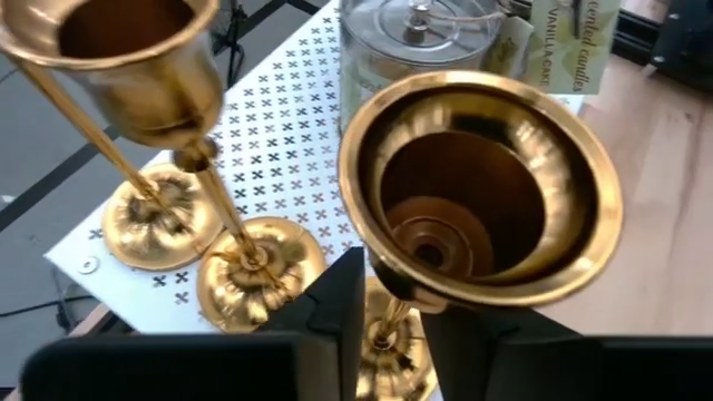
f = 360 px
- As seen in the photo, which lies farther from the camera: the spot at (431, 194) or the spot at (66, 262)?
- The spot at (66, 262)
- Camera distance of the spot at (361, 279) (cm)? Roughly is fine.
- Approximately 9cm
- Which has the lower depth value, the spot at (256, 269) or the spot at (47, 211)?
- The spot at (256, 269)
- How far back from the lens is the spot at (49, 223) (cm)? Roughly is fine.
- Approximately 119cm
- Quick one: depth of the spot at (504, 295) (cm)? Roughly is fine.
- Approximately 6cm
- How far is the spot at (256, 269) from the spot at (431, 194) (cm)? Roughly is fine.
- Approximately 11cm
